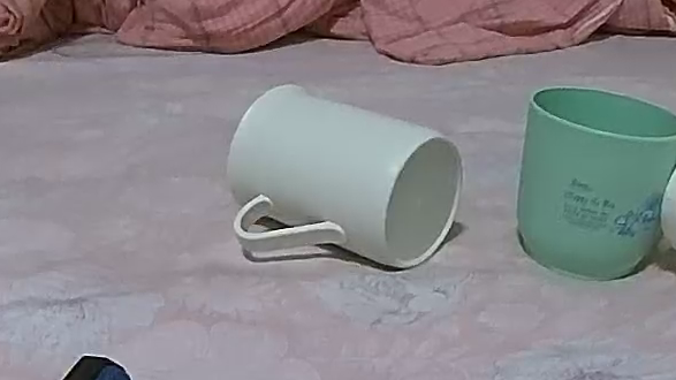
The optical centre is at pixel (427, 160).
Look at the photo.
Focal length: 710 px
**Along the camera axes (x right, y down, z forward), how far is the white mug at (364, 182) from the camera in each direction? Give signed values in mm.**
(-31, 13, 349)

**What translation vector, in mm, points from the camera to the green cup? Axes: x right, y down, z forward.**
(88, -1, 350)

